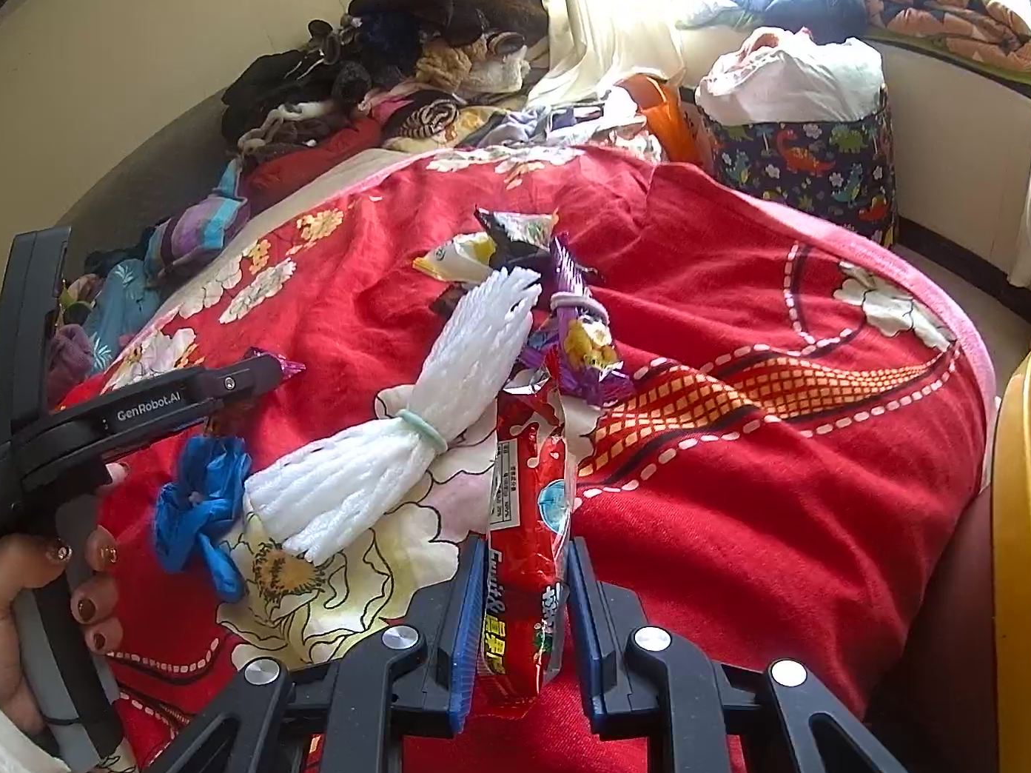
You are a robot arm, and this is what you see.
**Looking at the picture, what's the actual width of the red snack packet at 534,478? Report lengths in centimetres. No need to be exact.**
2

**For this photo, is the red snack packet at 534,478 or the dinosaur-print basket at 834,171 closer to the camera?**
red snack packet

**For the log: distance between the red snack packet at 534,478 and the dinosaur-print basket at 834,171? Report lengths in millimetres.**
1068

